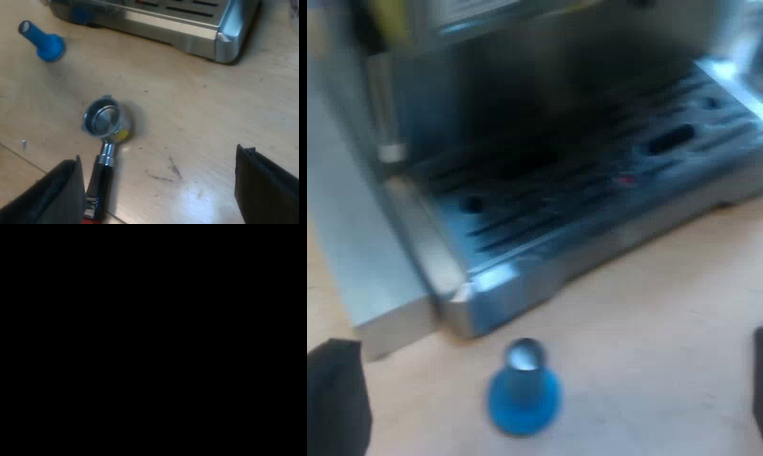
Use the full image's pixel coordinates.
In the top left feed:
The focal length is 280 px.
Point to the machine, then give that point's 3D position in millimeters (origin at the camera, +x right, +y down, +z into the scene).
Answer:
(187,28), at (42, -113, 363)

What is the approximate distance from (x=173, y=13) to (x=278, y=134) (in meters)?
0.200

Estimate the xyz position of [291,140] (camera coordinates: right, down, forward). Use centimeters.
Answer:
(16.1, 2.7, 33.5)

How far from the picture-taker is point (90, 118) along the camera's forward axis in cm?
39.6

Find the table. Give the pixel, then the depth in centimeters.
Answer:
(200, 107), 38.2 centimeters

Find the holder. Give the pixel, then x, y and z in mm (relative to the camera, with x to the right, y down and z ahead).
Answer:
[106,122], at (-66, 8, 401)

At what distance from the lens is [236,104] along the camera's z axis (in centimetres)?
36.9

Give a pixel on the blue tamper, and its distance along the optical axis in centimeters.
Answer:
[46, 43], 46.4 centimeters

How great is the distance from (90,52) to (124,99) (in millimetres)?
111

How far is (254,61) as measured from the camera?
1.243 ft

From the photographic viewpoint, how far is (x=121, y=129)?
37.4cm

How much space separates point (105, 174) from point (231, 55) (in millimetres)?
225

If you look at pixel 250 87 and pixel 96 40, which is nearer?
pixel 250 87

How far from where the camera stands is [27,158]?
0.447 meters

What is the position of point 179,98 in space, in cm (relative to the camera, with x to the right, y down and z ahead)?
(3.6, -2.6, 39.6)

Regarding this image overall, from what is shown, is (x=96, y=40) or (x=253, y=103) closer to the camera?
(x=253, y=103)

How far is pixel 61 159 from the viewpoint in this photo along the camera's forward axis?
42.7cm

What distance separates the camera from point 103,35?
47.4cm

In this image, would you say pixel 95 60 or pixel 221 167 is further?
pixel 95 60

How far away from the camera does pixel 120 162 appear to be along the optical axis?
395 millimetres

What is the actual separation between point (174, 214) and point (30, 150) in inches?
9.74
